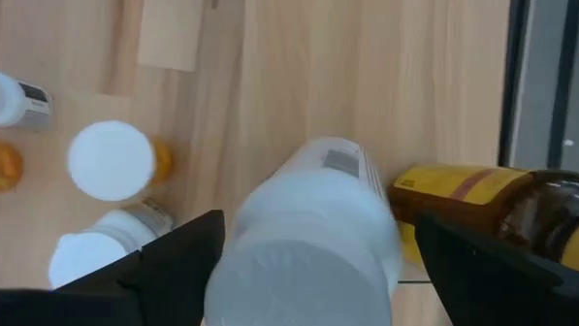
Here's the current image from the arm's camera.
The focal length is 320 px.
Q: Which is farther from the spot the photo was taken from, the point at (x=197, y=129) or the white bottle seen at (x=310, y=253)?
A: point at (x=197, y=129)
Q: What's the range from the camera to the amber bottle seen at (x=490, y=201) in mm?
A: 134
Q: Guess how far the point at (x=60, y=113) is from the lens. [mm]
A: 233
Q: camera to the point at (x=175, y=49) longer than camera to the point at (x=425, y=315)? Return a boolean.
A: False
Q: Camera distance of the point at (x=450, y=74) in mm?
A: 232
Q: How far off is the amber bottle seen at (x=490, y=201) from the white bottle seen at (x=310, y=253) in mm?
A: 106
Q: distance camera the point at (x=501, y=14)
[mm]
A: 237
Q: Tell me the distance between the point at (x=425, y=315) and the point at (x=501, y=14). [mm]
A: 258
